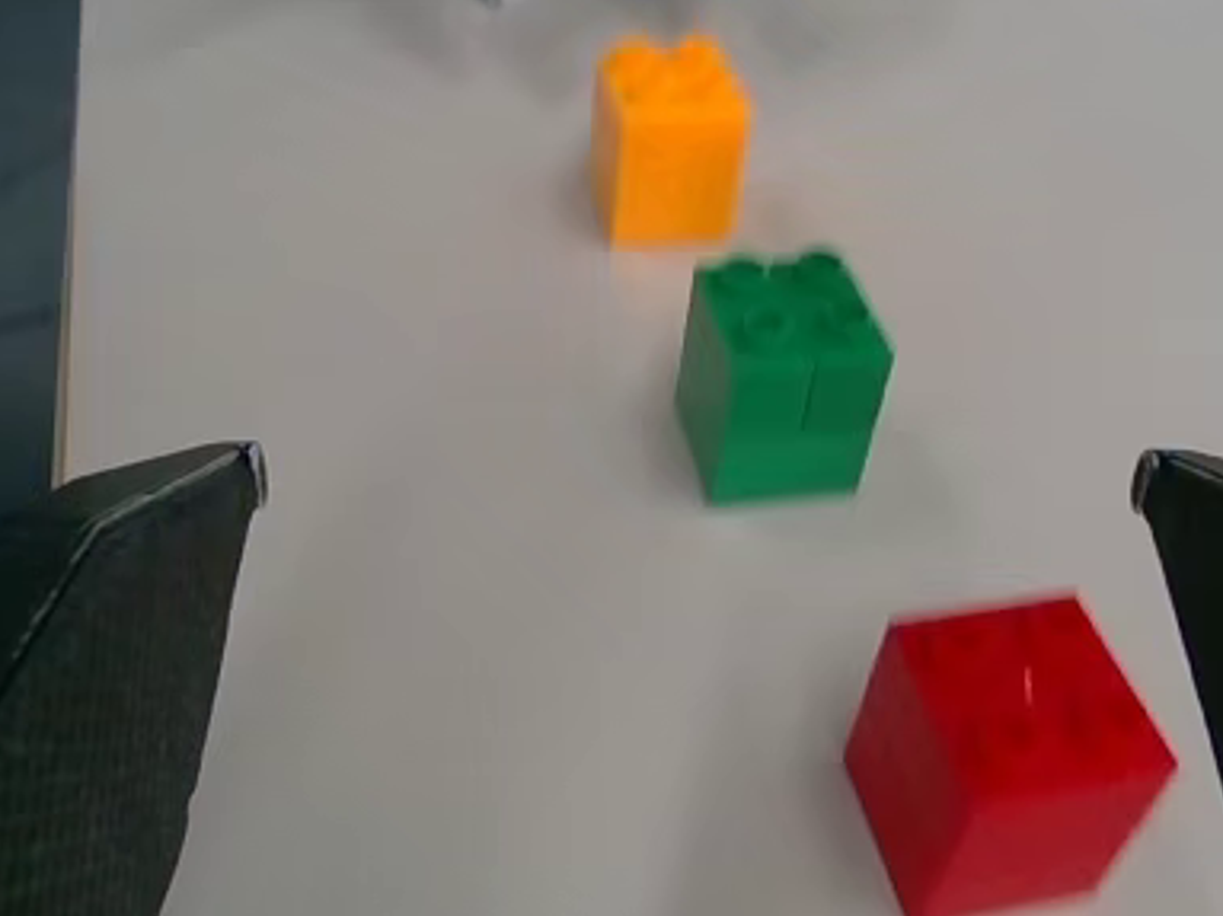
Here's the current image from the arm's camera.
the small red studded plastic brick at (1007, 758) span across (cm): 5
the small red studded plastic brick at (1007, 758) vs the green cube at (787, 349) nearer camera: small red studded plastic brick
